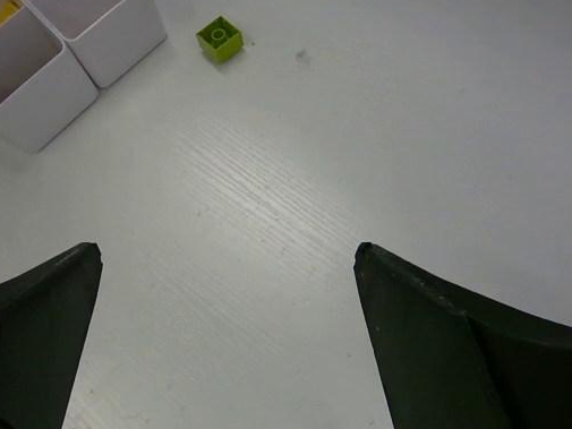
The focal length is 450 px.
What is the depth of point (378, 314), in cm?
12.5
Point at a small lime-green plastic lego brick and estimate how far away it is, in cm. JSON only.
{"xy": [220, 40], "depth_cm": 41.6}
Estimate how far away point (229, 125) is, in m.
0.400
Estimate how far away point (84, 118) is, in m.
0.434
